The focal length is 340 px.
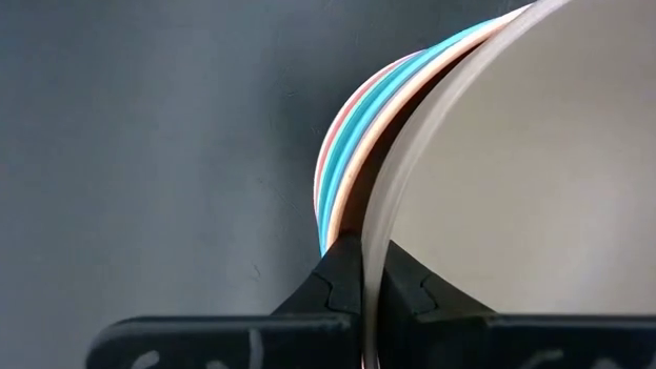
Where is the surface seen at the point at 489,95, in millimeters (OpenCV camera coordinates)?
(48, -27, 102)

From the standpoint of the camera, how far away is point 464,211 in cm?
11.8

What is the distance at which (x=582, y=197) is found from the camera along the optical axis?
124 mm

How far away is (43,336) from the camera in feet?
0.846

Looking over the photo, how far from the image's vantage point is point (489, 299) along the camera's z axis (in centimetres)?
12.7

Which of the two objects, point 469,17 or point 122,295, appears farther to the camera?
point 122,295

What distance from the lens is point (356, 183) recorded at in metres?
0.097

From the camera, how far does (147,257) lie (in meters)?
0.246

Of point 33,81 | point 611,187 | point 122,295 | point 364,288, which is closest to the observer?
point 364,288

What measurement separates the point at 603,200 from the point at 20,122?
31.2 cm

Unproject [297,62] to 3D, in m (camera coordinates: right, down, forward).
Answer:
(-0.019, -0.078, 0.217)

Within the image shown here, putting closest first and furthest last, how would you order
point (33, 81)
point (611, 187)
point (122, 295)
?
point (611, 187)
point (33, 81)
point (122, 295)

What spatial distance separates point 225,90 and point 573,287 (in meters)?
0.209

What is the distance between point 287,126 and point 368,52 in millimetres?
71

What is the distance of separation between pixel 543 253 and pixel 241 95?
0.186 m

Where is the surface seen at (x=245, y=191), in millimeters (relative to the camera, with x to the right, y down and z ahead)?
(-57, 5, 239)

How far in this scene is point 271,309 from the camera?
268 mm

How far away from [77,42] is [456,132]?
22.5cm

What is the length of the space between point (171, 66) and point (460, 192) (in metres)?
0.188

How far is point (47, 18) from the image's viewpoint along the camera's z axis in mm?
199

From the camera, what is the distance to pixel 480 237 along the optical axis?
0.122 meters

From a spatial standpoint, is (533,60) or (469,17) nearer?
(533,60)
